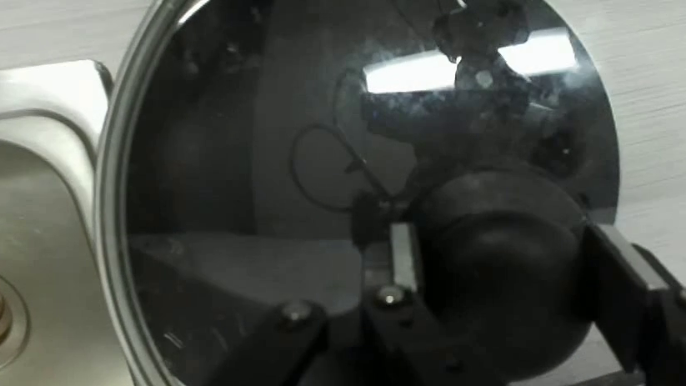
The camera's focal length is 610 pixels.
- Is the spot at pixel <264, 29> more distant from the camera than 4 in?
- Yes
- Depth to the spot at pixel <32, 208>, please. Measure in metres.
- 0.563 m
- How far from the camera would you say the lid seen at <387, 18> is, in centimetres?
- 19.6 cm
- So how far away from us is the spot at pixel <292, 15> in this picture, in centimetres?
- 19.9 cm
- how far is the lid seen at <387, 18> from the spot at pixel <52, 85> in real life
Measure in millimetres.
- 232 mm
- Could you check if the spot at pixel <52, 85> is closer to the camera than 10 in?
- No
